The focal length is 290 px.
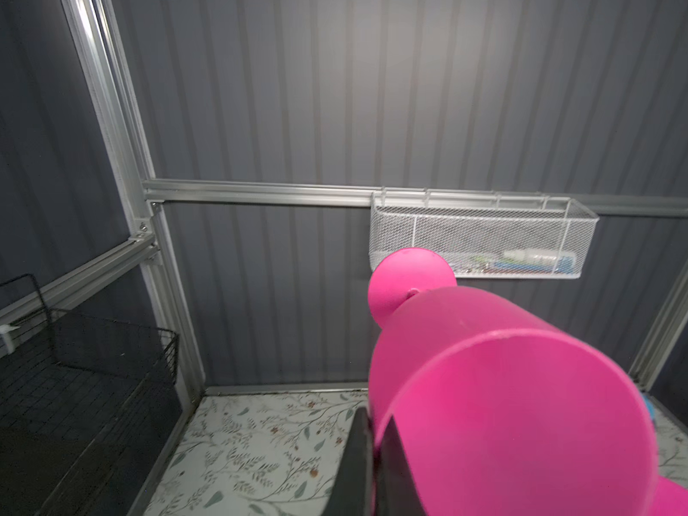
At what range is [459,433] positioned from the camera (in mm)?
126

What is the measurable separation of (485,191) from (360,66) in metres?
0.32

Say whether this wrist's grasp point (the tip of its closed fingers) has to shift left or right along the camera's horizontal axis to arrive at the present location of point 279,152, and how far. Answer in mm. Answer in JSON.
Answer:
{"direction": "left", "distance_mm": 126}

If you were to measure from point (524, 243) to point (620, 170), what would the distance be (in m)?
0.28

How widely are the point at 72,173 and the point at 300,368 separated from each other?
55.9 centimetres

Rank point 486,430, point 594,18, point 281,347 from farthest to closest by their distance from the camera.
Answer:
point 281,347 > point 594,18 > point 486,430

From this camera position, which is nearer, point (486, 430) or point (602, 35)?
point (486, 430)

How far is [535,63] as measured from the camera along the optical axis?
47.3cm

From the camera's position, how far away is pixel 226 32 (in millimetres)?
482

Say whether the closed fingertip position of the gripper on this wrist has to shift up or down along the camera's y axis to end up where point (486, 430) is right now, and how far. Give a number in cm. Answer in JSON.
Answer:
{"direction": "down", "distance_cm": 2.1}

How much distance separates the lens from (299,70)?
0.50 m

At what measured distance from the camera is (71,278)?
0.45 metres

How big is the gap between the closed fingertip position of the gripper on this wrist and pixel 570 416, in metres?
0.07

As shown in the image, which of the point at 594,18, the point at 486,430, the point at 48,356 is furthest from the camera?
the point at 594,18

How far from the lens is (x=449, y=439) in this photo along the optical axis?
12.5cm

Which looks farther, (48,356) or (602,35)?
(602,35)

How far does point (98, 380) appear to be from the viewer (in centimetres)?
50.2

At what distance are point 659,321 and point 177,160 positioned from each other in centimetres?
117.9

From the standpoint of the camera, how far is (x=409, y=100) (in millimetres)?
503

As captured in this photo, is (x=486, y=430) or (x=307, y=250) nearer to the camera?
(x=486, y=430)

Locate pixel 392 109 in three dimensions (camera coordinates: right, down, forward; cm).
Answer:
(8.8, -24.8, 50.9)

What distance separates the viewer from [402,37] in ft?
1.53

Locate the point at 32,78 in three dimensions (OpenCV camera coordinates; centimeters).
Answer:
(-39.3, -21.5, 40.8)

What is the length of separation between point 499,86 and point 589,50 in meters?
0.16

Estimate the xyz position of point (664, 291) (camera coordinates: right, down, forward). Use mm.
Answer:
(806, 78, 650)

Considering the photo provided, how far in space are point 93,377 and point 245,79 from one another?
510 millimetres

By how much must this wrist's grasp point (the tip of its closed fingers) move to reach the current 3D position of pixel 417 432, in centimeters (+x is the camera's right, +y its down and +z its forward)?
(2.4, 2.2, 3.1)
